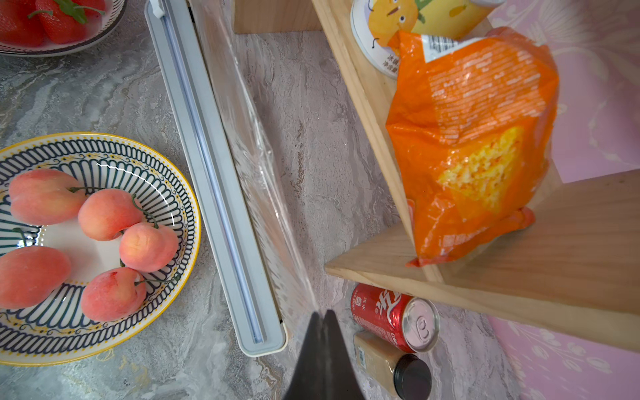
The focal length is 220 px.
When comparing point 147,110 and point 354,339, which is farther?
point 354,339

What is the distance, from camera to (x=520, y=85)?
0.107 metres

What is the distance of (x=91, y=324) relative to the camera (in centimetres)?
22.6

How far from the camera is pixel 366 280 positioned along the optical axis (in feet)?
0.777

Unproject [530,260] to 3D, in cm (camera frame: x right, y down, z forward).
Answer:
(12.5, 3.6, 13.3)

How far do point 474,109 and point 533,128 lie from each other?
0.096ft

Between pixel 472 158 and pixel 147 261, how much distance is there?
28.5 centimetres

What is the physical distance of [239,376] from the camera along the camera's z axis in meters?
0.275

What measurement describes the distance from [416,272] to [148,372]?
0.985 feet

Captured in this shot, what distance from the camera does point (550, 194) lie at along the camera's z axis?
217mm

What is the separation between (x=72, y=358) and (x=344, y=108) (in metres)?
0.449

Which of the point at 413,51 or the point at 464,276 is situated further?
the point at 464,276

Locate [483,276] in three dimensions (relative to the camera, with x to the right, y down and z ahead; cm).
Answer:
(10.1, 4.6, 13.9)

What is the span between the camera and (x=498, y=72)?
0.350 feet

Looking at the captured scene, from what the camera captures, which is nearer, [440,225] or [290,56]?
[440,225]

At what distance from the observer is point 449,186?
11.5 cm

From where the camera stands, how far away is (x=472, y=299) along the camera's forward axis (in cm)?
13.4

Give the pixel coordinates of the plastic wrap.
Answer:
(257, 146)
